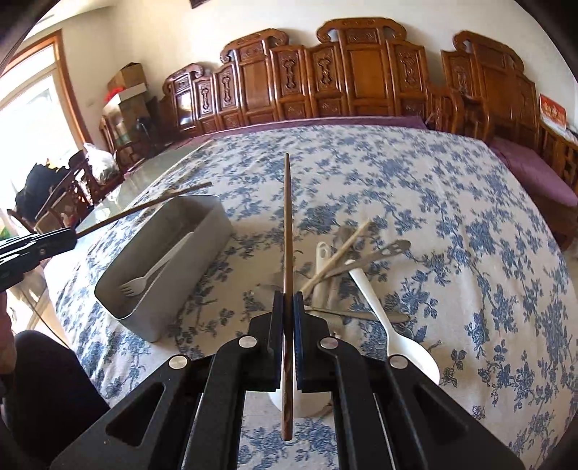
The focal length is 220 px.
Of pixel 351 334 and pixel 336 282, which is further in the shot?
pixel 336 282

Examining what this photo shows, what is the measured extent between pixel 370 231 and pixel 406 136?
1.307 ft

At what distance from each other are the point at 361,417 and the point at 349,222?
0.832 ft

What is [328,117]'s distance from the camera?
1107mm

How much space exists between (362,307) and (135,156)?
198.7cm

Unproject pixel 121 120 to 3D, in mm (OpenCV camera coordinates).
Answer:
(-1450, -1073, 1308)

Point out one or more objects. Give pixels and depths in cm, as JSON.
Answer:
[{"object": "white plastic fork", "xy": [140, 283], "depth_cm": 25.7}, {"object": "white spoon", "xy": [394, 336], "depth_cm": 16.1}, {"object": "blue floral cloth", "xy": [434, 203], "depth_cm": 27.2}]

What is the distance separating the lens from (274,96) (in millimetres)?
1172

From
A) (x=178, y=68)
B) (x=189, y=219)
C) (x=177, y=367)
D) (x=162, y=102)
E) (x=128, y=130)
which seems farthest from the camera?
(x=162, y=102)

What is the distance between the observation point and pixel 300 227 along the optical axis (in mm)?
290

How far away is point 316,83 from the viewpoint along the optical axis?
1.036 m

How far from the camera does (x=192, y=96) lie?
1.365m

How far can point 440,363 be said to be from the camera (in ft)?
0.437

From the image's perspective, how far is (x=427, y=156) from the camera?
381 mm

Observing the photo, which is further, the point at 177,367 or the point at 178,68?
the point at 178,68

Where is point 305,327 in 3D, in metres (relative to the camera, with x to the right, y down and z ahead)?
(0.008, 0.036, 0.091)

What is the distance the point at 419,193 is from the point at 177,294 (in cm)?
36.0

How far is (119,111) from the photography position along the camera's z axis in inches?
49.30
